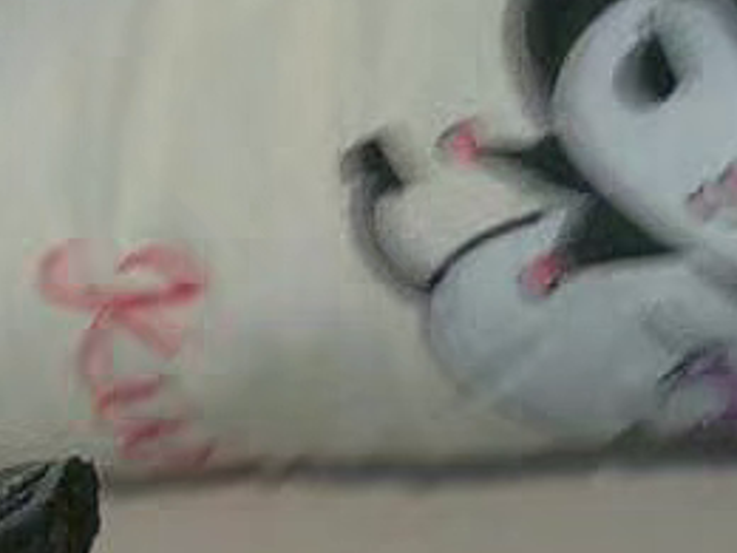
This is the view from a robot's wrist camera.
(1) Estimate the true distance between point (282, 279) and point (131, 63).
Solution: 9 centimeters
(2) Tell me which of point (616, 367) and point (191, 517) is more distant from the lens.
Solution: point (191, 517)
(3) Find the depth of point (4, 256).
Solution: 32 centimeters
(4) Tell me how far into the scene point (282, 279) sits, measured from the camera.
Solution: 31 centimeters
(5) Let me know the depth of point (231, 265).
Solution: 31 centimeters
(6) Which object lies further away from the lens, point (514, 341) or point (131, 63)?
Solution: point (131, 63)
